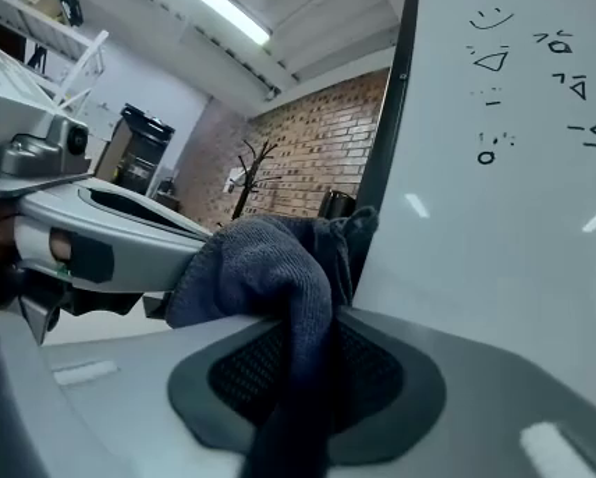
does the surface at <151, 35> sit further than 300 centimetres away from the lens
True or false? false
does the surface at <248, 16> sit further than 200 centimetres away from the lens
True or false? false
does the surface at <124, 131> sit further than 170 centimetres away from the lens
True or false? true
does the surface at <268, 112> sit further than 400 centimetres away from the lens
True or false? false
